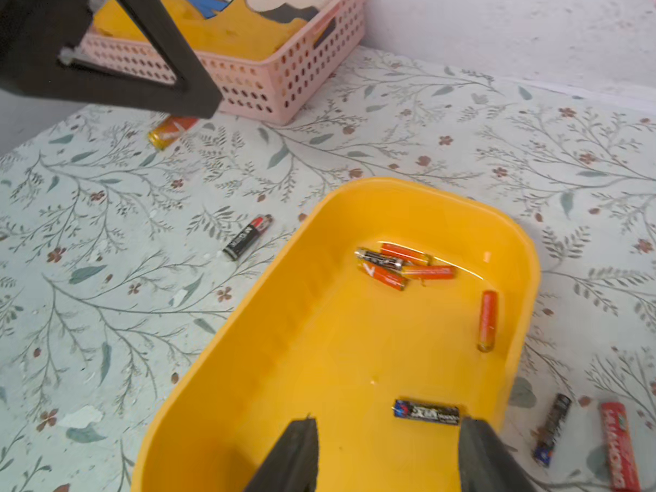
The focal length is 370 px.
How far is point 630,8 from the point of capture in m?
0.339

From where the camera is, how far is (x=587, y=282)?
0.265m

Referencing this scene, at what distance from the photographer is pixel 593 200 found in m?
0.306

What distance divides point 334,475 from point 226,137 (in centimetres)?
38.3

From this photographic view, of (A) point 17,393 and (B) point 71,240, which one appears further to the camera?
(B) point 71,240

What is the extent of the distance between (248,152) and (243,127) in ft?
0.168

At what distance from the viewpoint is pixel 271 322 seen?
27.1 centimetres

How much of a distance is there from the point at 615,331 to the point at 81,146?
0.628m

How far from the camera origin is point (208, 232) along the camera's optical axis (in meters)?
0.392

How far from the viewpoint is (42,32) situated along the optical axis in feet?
0.398

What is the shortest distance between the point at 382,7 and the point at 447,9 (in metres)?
0.104

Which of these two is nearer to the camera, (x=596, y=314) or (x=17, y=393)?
(x=596, y=314)

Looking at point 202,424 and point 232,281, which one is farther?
point 232,281

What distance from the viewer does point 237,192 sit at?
419 millimetres

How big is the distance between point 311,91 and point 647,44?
1.309 ft

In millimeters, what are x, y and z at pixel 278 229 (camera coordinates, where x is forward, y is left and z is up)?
(375, 46, 16)

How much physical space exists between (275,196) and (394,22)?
0.331 m

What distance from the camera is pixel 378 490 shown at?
22.4cm

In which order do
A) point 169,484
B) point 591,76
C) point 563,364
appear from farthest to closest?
point 591,76 > point 563,364 > point 169,484

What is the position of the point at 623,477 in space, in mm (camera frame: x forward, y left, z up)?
(184, -166, -122)

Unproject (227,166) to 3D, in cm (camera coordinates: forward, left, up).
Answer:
(44.9, 11.3, 8.8)

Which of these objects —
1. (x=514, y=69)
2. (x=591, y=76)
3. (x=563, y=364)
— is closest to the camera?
(x=563, y=364)

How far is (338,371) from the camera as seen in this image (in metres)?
0.272
